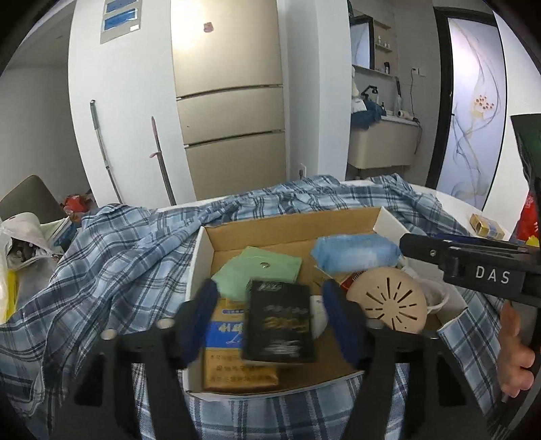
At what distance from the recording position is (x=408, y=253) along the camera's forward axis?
0.463 feet

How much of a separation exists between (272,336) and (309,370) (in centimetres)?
5.8

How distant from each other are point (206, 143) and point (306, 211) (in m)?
0.807

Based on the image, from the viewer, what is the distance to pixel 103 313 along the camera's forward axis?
157 mm

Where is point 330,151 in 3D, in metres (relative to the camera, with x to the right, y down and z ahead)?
(0.387, -0.501, 1.246)

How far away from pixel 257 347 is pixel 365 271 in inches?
4.46

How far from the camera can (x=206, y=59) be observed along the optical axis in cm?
68.1

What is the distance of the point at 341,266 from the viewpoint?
0.543 feet

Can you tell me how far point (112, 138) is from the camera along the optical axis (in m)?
1.078

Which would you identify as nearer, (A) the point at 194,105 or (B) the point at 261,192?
(B) the point at 261,192

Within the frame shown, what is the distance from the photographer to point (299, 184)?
41.0cm

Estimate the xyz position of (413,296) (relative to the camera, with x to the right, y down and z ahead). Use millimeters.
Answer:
(125, 60, 144)

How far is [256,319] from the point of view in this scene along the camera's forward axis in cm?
12.4

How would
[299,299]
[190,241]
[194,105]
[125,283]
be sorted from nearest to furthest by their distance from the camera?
[299,299] → [125,283] → [190,241] → [194,105]

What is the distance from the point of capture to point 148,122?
1.129m

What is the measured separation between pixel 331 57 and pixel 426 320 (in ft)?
4.358

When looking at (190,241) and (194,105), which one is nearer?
(190,241)

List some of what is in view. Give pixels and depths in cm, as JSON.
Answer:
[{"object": "black packet", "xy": [279, 321], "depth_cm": 12.5}, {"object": "open cardboard box", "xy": [290, 223], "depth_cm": 25.2}, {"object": "yellow-blue carton", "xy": [227, 342], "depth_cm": 13.9}, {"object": "blue plaid shirt", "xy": [111, 257], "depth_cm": 22.8}]
